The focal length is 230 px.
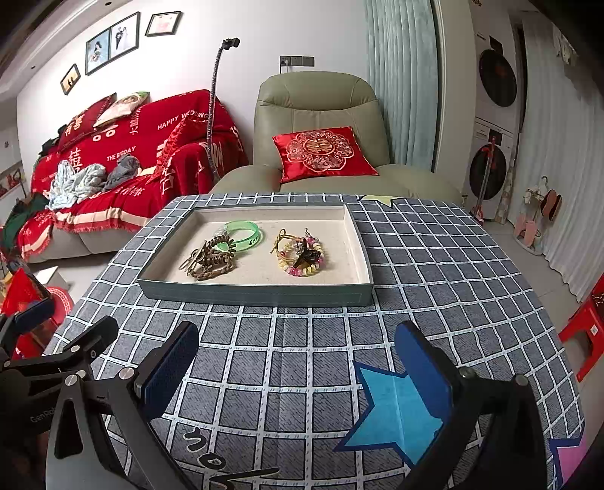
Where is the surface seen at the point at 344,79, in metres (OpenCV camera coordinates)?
(0.289, -1.066, 1.068)

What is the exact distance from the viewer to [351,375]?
18.9 cm

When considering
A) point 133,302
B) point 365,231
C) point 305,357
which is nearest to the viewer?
point 305,357

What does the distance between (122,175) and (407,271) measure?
1640mm

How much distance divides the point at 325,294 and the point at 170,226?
1.174ft

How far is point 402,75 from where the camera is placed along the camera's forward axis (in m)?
0.889

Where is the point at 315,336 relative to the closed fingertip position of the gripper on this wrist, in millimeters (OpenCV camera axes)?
(19, 44, 98)

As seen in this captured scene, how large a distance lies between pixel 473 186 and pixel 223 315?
193.7 cm

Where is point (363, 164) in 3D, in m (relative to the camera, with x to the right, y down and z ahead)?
(0.299, -0.415, 0.942)

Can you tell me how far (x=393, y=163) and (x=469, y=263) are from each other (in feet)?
3.834

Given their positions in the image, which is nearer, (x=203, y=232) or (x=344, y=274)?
(x=344, y=274)

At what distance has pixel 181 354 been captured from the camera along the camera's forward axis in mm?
81

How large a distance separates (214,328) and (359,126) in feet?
4.226

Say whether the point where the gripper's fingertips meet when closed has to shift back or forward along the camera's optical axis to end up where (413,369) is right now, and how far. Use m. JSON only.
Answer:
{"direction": "back", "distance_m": 0.051}

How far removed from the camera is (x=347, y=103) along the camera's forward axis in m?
1.114

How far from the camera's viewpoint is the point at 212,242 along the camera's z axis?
317 millimetres

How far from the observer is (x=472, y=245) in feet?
1.143

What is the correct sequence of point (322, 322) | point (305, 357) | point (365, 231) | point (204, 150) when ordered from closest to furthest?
point (305, 357) → point (322, 322) → point (365, 231) → point (204, 150)

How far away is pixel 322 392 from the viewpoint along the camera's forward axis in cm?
17.8

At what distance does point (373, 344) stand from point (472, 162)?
71.57 inches

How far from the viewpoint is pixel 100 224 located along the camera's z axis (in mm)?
933

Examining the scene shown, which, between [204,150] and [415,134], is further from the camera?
[415,134]

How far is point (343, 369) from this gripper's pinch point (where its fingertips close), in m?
0.104

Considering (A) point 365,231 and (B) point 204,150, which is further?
(B) point 204,150

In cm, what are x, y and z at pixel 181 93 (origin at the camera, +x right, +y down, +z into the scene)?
(-90.7, -130.1, 132.7)

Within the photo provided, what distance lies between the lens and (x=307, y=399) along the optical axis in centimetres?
17.2

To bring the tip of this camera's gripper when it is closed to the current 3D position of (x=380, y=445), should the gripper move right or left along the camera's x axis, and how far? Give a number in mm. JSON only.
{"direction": "right", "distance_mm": 67}
